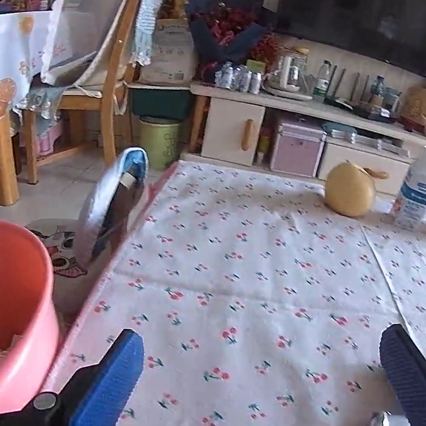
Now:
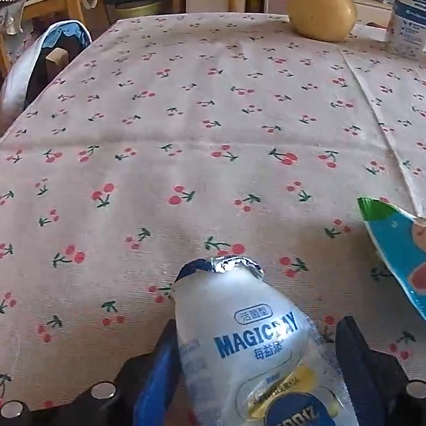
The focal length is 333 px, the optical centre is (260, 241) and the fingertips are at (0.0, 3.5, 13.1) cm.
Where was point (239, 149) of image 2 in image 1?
[311, 312]
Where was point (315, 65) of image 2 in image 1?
[346, 242]
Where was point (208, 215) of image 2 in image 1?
[304, 356]
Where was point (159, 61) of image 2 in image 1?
[234, 223]
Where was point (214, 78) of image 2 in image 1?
[281, 250]
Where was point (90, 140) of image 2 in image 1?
[204, 288]
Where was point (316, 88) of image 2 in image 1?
[350, 264]
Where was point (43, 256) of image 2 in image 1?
[195, 373]
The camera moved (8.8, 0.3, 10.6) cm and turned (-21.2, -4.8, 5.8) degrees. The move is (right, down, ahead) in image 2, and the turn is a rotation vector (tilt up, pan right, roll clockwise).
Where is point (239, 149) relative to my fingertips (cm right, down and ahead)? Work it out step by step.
In image 1: (311, 312)
Lens distortion: small
Without the rotation = (311, 312) rotated by (21.2, 4.8, -5.8) degrees = (341, 180)
Disparity in x = 341 - 239 = 102 px
Pixels from centre = 341 - 260 = 81 px
Depth = (focal length * move right - pixels from centre * move ahead) / disparity = (333 * 8.8 - 81 * 10.6) / 102 = (2930.4 - 858.6) / 102 = 2071.8 / 102 = 20.3 cm
Right of the camera ≈ -1.4 cm
Down from the camera ≈ -5.8 cm
Offset = (right, down, depth) - fingertips = (-1.4, -5.8, 20.3) - (0.0, 3.5, 13.1) = (-1.4, -9.3, 7.2) cm
Between the fingers? no
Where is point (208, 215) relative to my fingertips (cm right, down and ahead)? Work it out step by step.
In image 1: (304, 356)
Lens distortion: small
Without the rotation = (304, 356) rotated by (21.2, 4.8, -5.8) degrees = (335, 223)
Disparity in x = 335 - 208 = 127 px
Pixels from centre = 335 - 260 = 75 px
Depth = (focal length * move right - pixels from centre * move ahead) / disparity = (333 * 8.8 - 75 * 10.6) / 127 = (2930.4 - 795) / 127 = 2135.4 / 127 = 16.8 cm
Right of the camera = (x - centre x) * depth / focal length = (208 - 260) * 16.8 / 333 = -2.6 cm
Down from the camera = (y - centre y) * depth / focal length = (215 - 241) * 16.8 / 333 = -1.3 cm
Offset = (right, down, depth) - fingertips = (-2.6, -1.3, 16.8) - (0.0, 3.5, 13.1) = (-2.6, -4.8, 3.7) cm
Between the fingers? no
